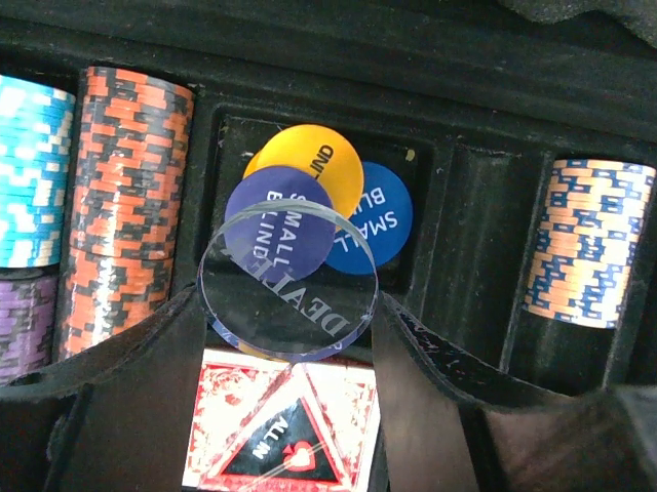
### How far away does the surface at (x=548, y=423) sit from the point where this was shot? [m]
0.045 meters

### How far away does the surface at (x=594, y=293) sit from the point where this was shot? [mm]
185 millimeters

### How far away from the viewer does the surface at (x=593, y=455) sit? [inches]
1.6 inches

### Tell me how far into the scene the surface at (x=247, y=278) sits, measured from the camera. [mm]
132 millimeters

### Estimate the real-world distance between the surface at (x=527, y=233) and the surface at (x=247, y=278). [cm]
13.5 centimeters

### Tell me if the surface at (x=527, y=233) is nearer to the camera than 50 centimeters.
yes

